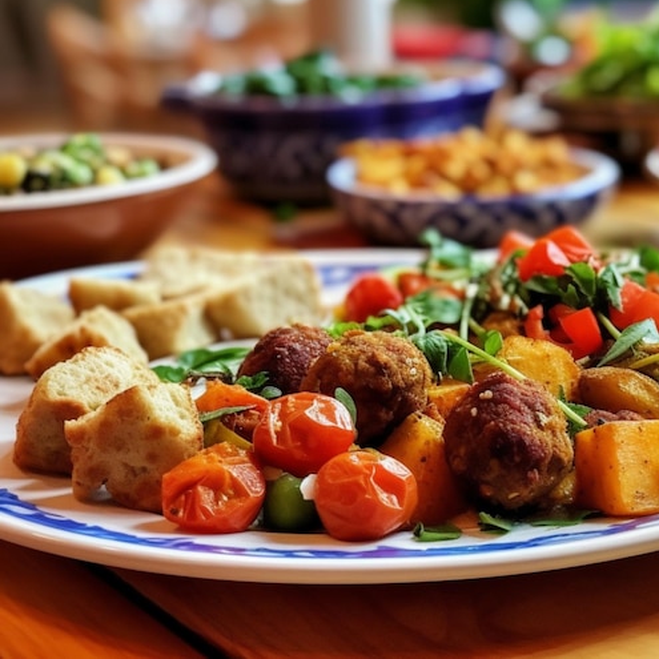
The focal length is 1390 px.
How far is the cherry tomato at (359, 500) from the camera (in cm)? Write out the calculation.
Edges: (313, 494), (417, 494)
Actual size ≈ 2.7 cm
Size in pixels = 417 - 313 = 104 px
Depth = focal length × actual size / size in pixels = 1390 × 2.7 / 104 = 36.1 cm
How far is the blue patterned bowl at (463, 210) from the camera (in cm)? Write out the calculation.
Edges: (330, 192), (618, 181)
Actual size ≈ 14.9 cm
Size in pixels = √((618 - 330)² + (192 - 181)²) = 288 px
Depth = focal length × actual size / size in pixels = 1390 × 14.9 / 288 = 71.9 cm
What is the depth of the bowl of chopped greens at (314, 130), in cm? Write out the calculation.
Edges: (206, 134), (502, 85)
Actual size ≈ 19.8 cm
Size in pixels = √((502 - 206)² + (134 - 85)²) = 300 px
Depth = focal length × actual size / size in pixels = 1390 × 19.8 / 300 = 91.7 cm
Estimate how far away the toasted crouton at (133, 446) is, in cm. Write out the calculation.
Edges: (65, 439), (203, 439)
Actual size ≈ 3.7 cm
Size in pixels = 203 - 65 = 138 px
Depth = focal length × actual size / size in pixels = 1390 × 3.7 / 138 = 37.3 cm
